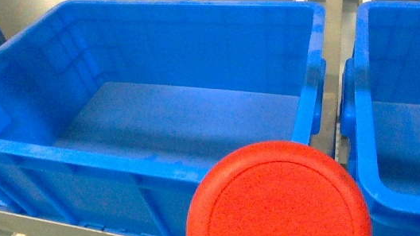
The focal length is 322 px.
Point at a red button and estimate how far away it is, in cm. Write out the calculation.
Location: (278, 234)
Opposite edges: (186, 234), (371, 234)
Span in the image = 371 - 186 = 185 px
Actual span: about 3.6 cm
Depth = focal length * actual span / span in the image = 322 * 3.6 / 185 = 6.3 cm
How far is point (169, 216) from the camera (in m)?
0.327
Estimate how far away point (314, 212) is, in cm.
6.1
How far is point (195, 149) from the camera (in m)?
0.494
